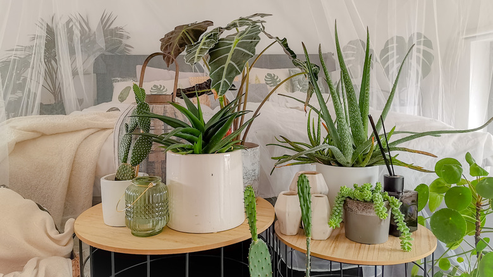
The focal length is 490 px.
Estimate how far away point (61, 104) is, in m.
2.161
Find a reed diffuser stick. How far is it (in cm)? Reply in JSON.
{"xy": [380, 145], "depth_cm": 119.4}
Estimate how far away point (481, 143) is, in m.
1.614
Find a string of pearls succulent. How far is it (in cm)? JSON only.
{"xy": [377, 207], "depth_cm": 114.2}
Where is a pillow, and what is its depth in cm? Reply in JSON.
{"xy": [148, 86], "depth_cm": 257.3}
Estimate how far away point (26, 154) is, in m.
1.735
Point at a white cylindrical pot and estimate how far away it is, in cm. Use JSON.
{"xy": [205, 191], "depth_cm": 113.5}
